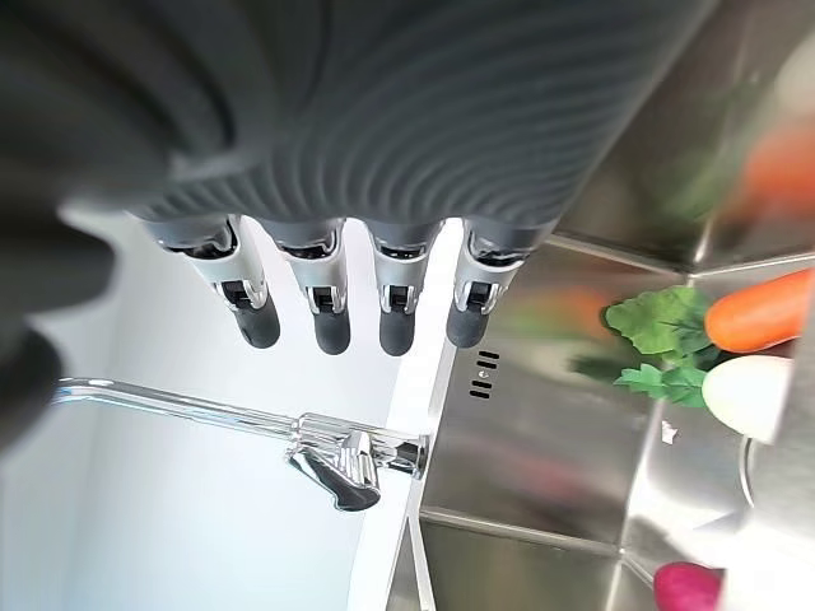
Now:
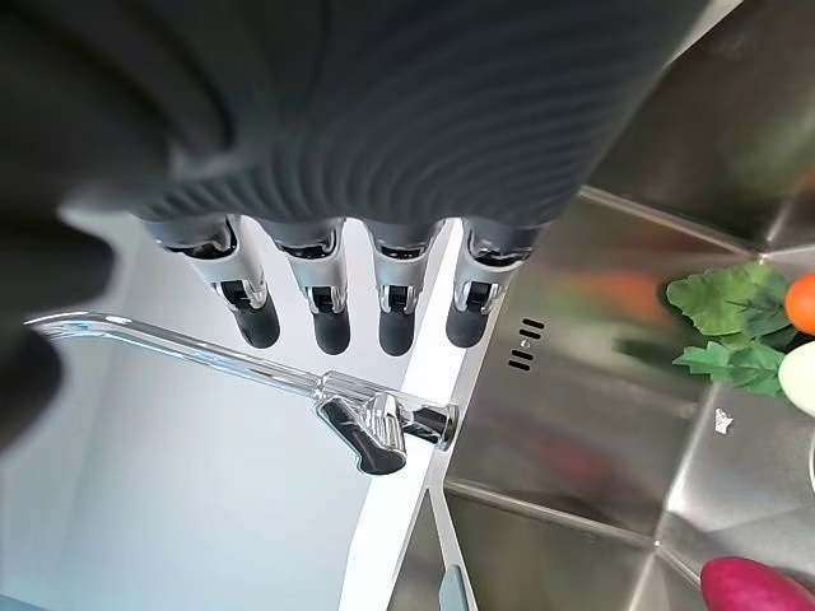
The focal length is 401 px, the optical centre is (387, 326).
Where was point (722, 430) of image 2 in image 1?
[669, 441]
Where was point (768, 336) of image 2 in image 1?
[698, 353]
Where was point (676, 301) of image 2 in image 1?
[616, 324]
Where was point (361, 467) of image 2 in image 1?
[338, 505]
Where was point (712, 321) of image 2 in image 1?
[649, 341]
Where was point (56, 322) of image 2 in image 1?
hidden
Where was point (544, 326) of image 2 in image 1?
[499, 356]
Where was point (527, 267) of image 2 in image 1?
hidden
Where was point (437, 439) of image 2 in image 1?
[412, 469]
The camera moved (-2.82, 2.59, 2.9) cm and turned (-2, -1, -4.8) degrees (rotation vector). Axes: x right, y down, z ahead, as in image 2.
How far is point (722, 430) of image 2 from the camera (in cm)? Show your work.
In image 1: (669, 441)
Lens distortion: small
With the camera's turn undone = (669, 441) rotated by (2, 1, 4.8) degrees = (666, 451)
Disparity in x = 666 - 722 = -56 px
Pixels from centre = 666 - 387 = 279 px
Depth = (focal length · move right - pixels from centre · move ahead) / disparity = (401 · (-2.82) - 279 · 2.9) / (-56) = (-1130.82 - 809.1) / (-56) = -1939.92 / (-56) = 34.6 cm
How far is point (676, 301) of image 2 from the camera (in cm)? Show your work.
In image 1: (616, 324)
Lens distortion: small
With the camera's turn undone = (616, 324) rotated by (2, 1, 4.8) degrees = (625, 330)
Disparity in x = 625 - 676 = -51 px
Pixels from centre = 625 - 387 = 238 px
Depth = (focal length · move right - pixels from centre · move ahead) / disparity = (401 · (-2.82) - 238 · 2.9) / (-51) = (-1130.82 - 690.2) / (-51) = -1821.02 / (-51) = 35.7 cm
